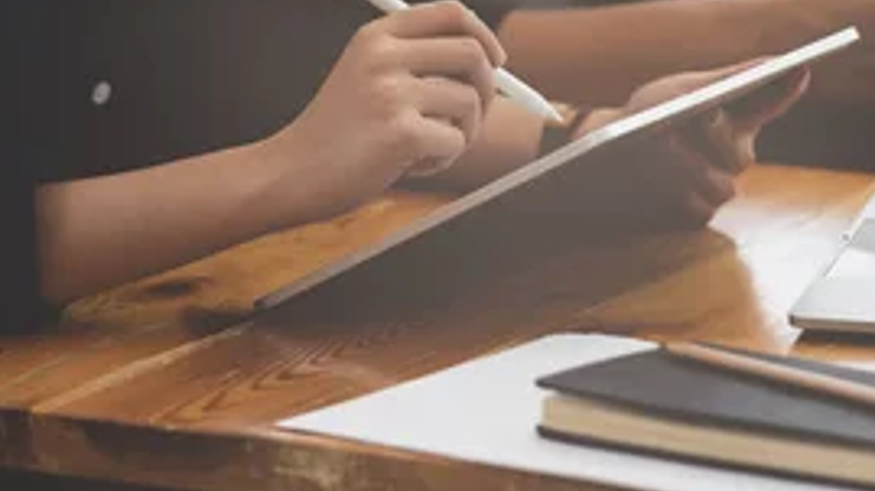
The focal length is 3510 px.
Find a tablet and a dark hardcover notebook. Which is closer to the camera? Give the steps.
Tablet: pixel (567, 160), depth ≈ 130.1 cm
Dark hardcover notebook: pixel (808, 424), depth ≈ 115.0 cm
Comparison: 115.0 < 130.1
Closer: dark hardcover notebook
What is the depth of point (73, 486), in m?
1.267
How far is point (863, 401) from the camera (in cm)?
116.5
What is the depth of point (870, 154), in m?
1.595
